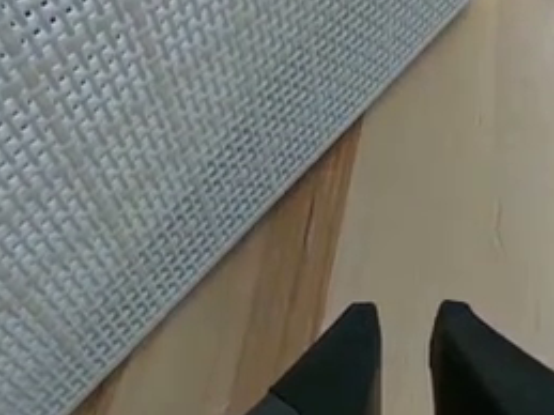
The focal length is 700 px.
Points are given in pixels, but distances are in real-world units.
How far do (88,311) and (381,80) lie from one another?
12.9cm

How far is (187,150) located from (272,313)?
0.056 metres

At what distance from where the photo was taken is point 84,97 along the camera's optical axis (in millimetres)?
143

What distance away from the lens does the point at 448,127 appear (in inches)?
9.28

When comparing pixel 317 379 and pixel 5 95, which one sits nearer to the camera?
pixel 317 379

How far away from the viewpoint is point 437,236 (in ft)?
0.682

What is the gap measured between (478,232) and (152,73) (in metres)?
0.108

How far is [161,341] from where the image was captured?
20.3cm

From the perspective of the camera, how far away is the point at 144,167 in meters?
0.167

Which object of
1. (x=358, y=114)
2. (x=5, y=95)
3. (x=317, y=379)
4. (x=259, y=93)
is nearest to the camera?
(x=317, y=379)

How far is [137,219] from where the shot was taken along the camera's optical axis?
17.3 centimetres

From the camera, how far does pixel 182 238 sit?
0.193m

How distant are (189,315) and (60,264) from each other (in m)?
0.055

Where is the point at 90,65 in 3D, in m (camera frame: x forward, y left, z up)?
(0.140, 0.036, 0.028)

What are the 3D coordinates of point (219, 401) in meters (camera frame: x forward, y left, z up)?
(0.187, 0.015, -0.052)

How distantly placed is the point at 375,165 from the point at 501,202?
0.044m

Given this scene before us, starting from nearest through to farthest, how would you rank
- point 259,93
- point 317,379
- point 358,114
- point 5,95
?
point 317,379, point 5,95, point 259,93, point 358,114

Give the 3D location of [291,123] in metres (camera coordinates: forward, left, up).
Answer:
(0.209, -0.005, 0.025)

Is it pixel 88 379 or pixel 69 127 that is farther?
pixel 88 379

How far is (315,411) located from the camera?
0.227 feet

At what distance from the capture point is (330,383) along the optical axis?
2.98 inches

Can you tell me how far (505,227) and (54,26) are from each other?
138mm
